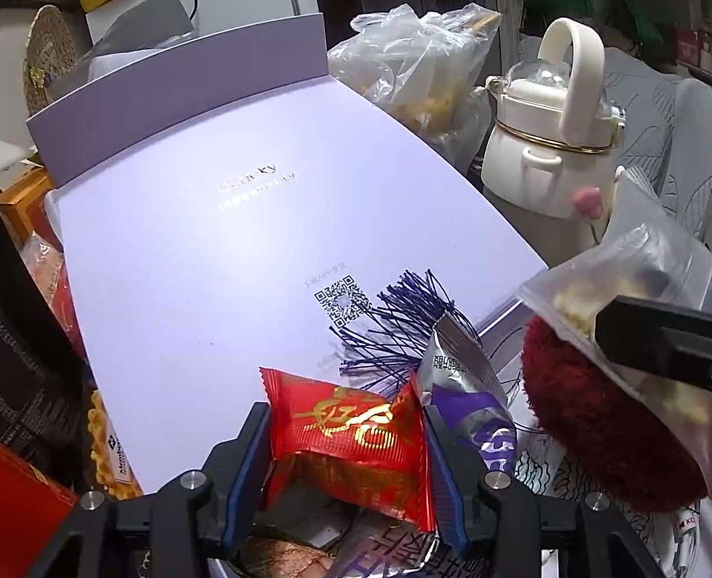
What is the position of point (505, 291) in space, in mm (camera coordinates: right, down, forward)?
(74, 0, 164)

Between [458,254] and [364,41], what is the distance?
19.9cm

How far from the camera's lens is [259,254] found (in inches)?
6.03

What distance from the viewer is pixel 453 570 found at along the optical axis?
0.259ft

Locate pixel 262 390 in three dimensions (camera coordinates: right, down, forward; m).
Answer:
(-0.035, 0.038, 0.125)

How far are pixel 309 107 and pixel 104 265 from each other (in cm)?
16.1

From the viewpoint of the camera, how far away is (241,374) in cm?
12.7

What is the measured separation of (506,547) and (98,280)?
0.184m

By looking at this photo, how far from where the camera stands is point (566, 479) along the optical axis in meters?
0.105

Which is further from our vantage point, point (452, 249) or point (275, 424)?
point (452, 249)

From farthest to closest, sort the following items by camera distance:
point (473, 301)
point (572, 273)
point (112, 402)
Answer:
point (473, 301)
point (112, 402)
point (572, 273)

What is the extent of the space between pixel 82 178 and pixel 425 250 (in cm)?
21.2

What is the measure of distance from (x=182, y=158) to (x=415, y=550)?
0.714ft

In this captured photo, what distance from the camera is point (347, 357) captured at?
0.135 m

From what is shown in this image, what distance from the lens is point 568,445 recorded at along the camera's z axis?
0.306 feet

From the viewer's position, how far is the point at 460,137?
0.295 meters

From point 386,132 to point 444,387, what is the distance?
163 mm

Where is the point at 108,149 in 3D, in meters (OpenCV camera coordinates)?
(-0.158, -0.095, 0.175)

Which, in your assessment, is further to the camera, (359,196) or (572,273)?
(359,196)

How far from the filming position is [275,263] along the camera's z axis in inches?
5.99

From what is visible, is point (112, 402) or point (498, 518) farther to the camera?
point (112, 402)

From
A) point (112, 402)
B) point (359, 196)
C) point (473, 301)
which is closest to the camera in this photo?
point (112, 402)

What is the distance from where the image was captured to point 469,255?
170mm
